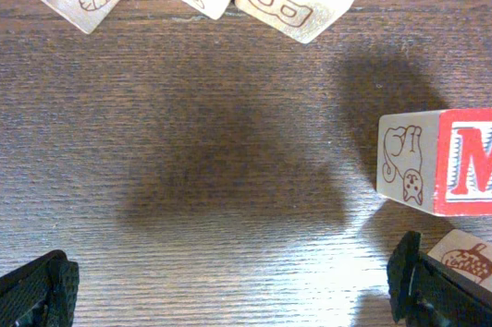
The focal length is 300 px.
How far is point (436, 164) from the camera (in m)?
0.08
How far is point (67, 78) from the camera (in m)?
0.11
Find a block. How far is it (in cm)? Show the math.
Position in the image: (446, 148)
Edges: (446, 110), (446, 215)
Apparent size = 215 − 110 = 105 px
Physical size ≈ 3.0 cm
Depth = focal length × physical size / apparent size = 300 × 3.0 / 105 = 8.6 cm
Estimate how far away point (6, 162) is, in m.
0.11
